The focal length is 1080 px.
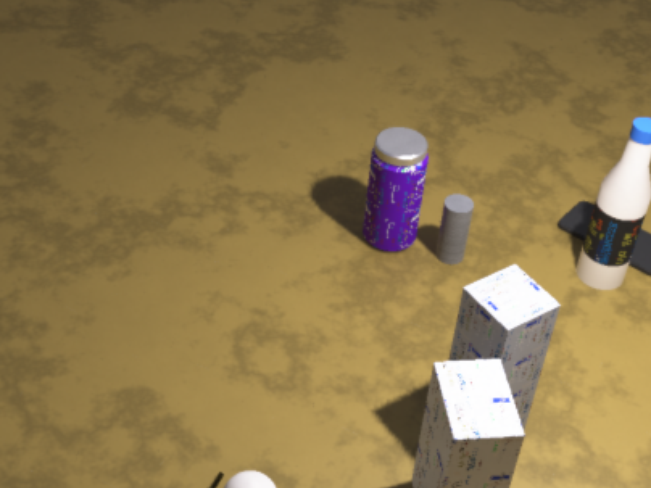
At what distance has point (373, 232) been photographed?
1.365 m

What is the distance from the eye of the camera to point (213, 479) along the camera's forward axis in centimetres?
110.2

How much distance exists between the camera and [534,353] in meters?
1.074

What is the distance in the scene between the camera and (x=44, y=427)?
3.731 feet

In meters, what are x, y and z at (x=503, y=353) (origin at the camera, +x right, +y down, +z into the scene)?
(0.171, 0.105, 1.036)

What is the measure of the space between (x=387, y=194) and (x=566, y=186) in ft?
1.066

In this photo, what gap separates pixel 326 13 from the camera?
1.827 m

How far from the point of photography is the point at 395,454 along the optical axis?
1.139 meters

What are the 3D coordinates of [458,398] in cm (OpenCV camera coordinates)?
(11.9, 13.8, 96.3)

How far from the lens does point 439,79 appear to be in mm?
1693

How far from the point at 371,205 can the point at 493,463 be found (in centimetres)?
46.5

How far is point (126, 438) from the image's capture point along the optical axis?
1.133 meters

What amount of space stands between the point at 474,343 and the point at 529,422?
167mm

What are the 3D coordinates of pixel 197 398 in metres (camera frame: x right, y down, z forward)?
(-0.141, 0.170, 1.180)

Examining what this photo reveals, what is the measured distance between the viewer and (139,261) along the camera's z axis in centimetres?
133.8
